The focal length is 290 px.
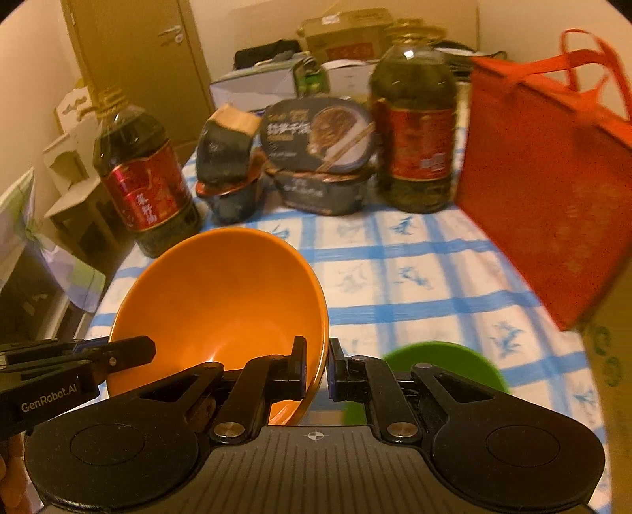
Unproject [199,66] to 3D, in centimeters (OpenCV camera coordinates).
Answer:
(-66.0, -119.3, 130.3)

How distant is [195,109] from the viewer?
1506 mm

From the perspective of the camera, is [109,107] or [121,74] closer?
[109,107]

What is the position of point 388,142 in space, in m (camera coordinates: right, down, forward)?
(0.124, -0.218, 0.449)

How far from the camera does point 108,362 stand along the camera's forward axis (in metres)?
0.13

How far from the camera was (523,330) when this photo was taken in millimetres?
320

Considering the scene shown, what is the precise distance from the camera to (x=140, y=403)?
6.0 centimetres

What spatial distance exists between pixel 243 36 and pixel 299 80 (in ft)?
2.83

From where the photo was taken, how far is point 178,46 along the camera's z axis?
1177 millimetres

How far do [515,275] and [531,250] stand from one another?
5.5 centimetres

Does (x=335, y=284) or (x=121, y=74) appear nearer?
(x=335, y=284)

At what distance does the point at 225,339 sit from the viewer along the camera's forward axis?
0.19 m

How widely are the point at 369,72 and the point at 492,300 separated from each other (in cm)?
76.4

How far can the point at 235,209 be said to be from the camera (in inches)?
21.25

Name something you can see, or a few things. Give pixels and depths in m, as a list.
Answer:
- checked tablecloth (415, 277): 0.415 m
- red bag (553, 190): 0.268 m

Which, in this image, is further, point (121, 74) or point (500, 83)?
point (121, 74)

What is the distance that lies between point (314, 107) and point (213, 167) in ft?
0.64

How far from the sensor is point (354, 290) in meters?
0.42
